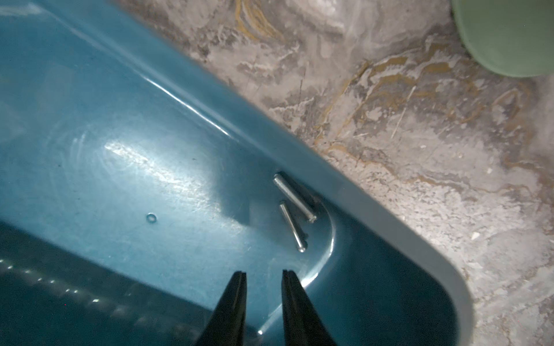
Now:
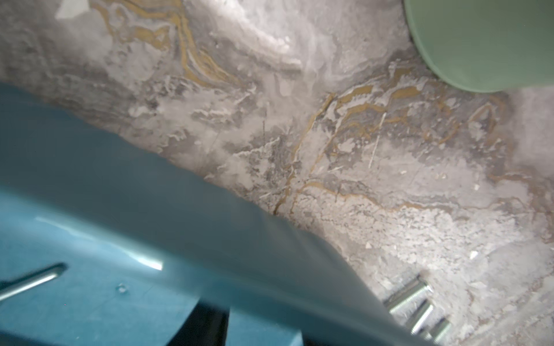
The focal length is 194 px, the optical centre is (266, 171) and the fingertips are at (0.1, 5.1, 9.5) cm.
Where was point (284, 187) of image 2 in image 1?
[311, 146]
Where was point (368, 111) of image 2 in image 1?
[400, 82]
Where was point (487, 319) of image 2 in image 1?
[477, 299]
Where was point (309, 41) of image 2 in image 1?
[355, 6]
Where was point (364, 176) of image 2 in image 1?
[386, 145]
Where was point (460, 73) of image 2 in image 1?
[494, 53]
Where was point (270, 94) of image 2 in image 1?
[311, 54]
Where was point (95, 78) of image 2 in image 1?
[156, 20]
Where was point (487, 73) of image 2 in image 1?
[520, 56]
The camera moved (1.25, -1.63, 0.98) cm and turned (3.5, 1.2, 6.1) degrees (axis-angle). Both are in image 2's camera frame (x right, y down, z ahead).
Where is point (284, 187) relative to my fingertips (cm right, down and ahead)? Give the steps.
In image 1: (311, 146)
Lens distortion: small, but non-square pixels can throw off triangulation
Estimated depth ≈ 9.9 cm
Right of the camera = (x - centre x) · depth / focal length = (284 - 266) · 9.9 / 194 = 0.9 cm
Down from the camera = (y - centre y) · depth / focal length = (187 - 171) · 9.9 / 194 = 0.8 cm
From the fingertips = (right, down, depth) - fingertips = (0.9, 0.8, 9.9) - (0.1, 5.1, 9.5) = (0.8, -4.3, 0.4) cm
Would the fingertips close on that exact spot? no
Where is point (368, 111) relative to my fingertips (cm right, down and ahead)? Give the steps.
In image 1: (400, 82)
Lens distortion: small, but non-square pixels can throw off triangulation
Estimated depth ≈ 9.3 cm
Right of the camera ≈ 5.0 cm
Down from the camera ≈ -2.7 cm
From the fingertips = (right, down, depth) - fingertips = (5.0, -2.7, 9.3) - (0.1, 5.1, 9.5) = (4.9, -7.8, -0.2) cm
Would the fingertips close on that exact spot? no
